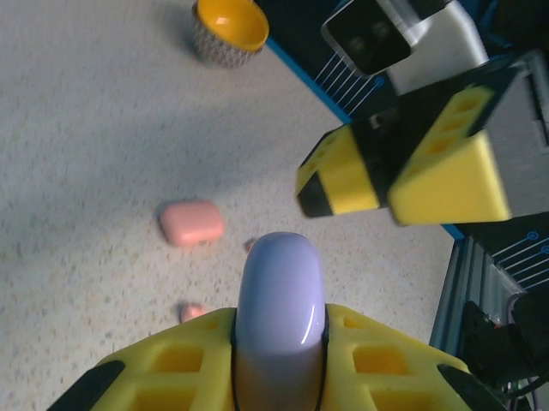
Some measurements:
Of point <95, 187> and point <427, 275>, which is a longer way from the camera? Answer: point <427, 275>
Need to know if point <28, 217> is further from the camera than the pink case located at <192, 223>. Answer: No
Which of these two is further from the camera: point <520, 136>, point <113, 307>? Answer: point <113, 307>
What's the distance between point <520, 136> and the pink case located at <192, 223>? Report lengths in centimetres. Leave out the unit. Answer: 25.4
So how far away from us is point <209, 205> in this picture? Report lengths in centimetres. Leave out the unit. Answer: 33.4
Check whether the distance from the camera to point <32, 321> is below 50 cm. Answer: Yes
